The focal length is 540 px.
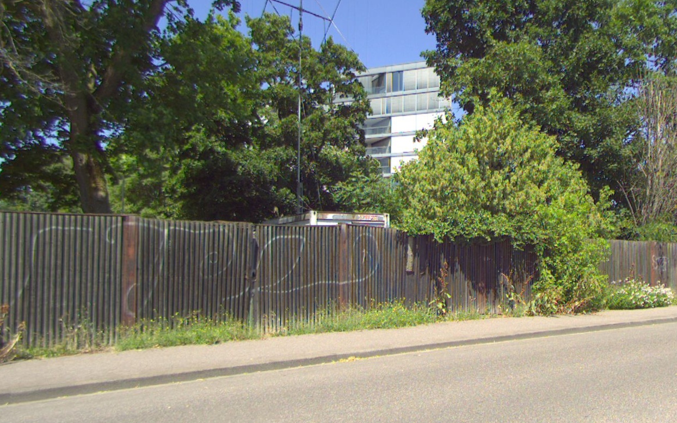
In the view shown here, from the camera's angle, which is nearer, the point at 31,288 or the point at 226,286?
the point at 31,288

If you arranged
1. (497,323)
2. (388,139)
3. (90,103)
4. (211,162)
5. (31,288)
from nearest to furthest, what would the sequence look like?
(31,288) < (497,323) < (90,103) < (211,162) < (388,139)

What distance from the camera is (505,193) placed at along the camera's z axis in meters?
15.5

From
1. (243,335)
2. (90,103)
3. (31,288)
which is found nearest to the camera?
(31,288)

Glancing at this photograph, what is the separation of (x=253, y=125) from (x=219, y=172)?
10.1 ft

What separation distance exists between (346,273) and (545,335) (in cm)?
420

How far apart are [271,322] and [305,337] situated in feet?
3.92

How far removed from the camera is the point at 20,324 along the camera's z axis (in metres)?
8.42

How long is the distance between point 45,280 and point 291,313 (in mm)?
4005

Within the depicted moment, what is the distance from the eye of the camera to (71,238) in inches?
349

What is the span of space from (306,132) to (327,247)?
1811cm

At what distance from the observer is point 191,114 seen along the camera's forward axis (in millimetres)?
17195

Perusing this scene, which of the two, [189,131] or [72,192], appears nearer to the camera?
[72,192]

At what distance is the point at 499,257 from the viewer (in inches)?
530

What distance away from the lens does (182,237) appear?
9.56 metres

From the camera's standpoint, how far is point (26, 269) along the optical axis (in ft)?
28.1

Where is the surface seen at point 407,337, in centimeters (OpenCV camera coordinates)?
(123, 214, 931)

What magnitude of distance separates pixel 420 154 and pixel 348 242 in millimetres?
6741

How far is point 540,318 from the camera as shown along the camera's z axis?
1137 cm

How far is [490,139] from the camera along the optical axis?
1686 cm

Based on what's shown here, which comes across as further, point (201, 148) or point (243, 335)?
point (201, 148)

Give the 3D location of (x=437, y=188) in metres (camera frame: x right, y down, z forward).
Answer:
(3.71, -0.83, 19.87)

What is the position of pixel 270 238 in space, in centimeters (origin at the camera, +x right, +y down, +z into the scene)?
(-125, 51, 1035)
